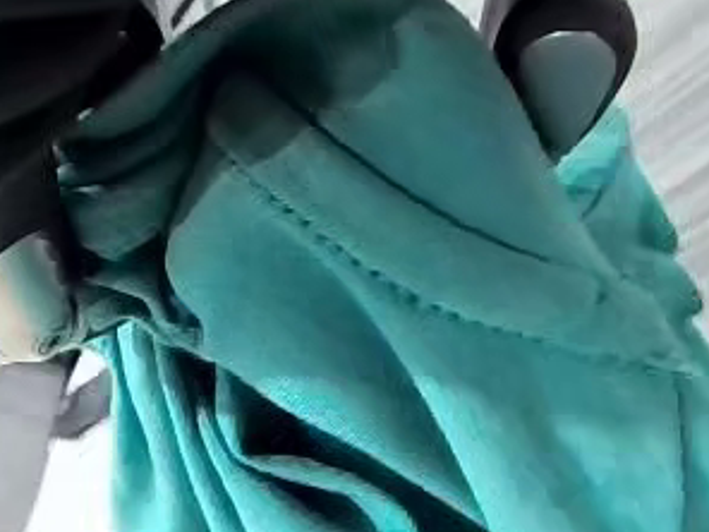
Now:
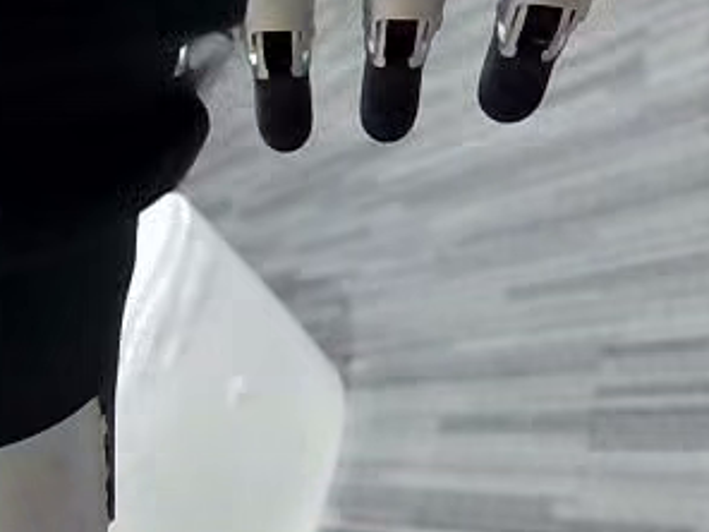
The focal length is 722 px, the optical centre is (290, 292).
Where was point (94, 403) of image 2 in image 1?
on the gripper
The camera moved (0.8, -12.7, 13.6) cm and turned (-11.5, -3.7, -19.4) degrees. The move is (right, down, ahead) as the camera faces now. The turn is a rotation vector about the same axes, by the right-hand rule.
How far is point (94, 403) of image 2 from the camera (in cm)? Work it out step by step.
Same point in image 1: it moves with the camera, so can't triangulate
Depth by eye ≈ 7.7 cm
